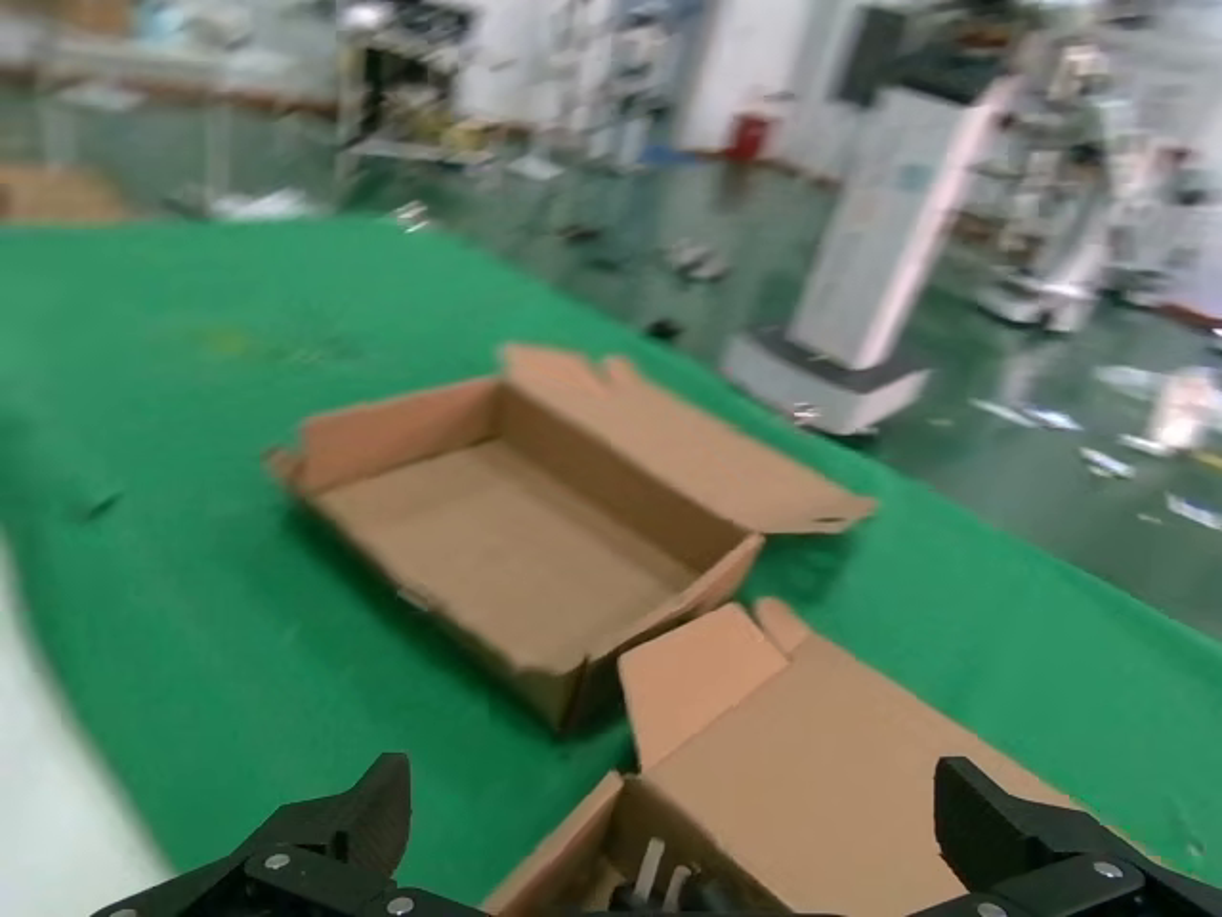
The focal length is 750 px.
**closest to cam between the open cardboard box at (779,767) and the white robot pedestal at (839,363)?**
the open cardboard box

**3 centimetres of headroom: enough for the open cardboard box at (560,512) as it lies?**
nope

